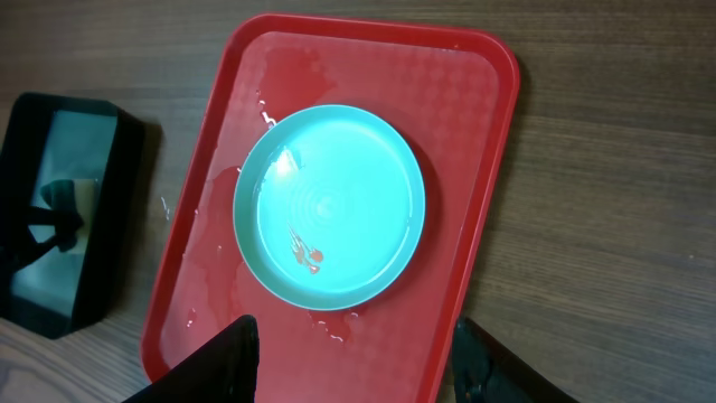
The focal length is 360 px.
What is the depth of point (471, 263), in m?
0.286
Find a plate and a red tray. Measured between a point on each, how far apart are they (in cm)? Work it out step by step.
Plate: at (329, 196), depth ≈ 34.3 cm
Red tray: at (431, 76), depth ≈ 32.7 cm
Offset in the image plane ≈ 14.2 cm
Depth offset = 34.3 − 32.7 = 1.6 cm
Distance = √(offset in the image plane² + depth offset²) = √(14.2² + 1.6²) = 14.3 cm
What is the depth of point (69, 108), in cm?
46.0
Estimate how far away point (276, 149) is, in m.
0.362
